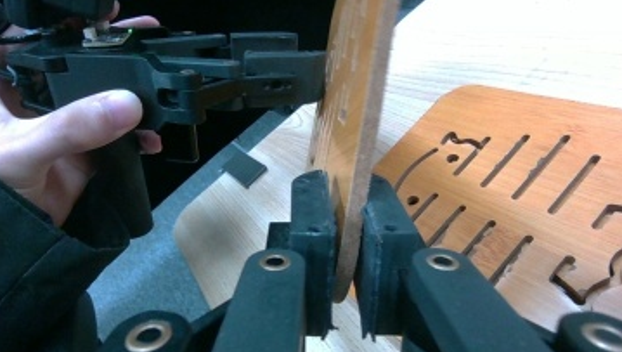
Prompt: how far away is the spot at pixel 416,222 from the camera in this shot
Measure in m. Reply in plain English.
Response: The camera is separated from the spot at pixel 416,222 by 0.18 m.

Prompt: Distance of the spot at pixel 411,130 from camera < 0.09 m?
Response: no

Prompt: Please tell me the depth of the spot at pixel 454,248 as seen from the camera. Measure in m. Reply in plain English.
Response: Relative to the camera, the spot at pixel 454,248 sits at a depth of 0.16 m.

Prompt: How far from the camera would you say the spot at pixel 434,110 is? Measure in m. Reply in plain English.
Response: The z-distance from the camera to the spot at pixel 434,110 is 0.22 m.

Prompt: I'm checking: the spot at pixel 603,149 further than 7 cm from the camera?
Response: yes

